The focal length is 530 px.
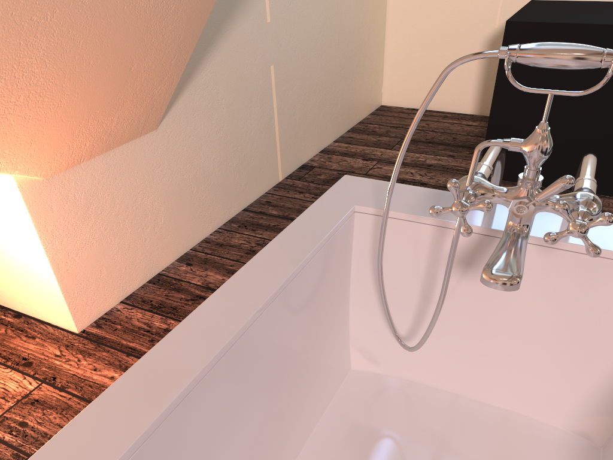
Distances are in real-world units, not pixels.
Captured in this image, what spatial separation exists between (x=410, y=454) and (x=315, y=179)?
6.63ft

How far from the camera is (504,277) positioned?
0.73 metres

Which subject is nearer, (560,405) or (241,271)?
(241,271)

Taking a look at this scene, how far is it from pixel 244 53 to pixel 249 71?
89 mm

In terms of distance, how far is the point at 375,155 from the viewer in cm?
317

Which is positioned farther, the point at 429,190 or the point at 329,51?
the point at 329,51

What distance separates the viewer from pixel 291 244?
99 centimetres

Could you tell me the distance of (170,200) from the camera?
2.10m

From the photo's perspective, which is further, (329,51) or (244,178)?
(329,51)

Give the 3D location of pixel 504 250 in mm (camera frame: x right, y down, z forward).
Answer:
(290, -2, 775)

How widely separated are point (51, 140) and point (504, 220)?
45.8 inches

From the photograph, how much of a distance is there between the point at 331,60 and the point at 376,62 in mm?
762

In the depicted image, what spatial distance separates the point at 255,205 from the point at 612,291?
6.19 ft

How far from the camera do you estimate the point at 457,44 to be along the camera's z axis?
359cm

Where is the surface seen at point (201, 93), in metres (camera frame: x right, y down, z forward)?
(-0.42, -0.63, 2.11)

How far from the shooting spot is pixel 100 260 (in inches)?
72.5

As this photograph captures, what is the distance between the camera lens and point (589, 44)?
230 cm

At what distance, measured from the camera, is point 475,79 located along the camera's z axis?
366 centimetres

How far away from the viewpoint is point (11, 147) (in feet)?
4.27

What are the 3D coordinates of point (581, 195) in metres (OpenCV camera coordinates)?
(0.39, -0.08, 0.75)

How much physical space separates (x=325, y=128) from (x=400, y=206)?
88.4 inches

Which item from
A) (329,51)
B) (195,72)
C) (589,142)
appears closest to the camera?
(195,72)

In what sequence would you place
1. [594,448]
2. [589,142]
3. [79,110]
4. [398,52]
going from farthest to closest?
[398,52], [589,142], [79,110], [594,448]
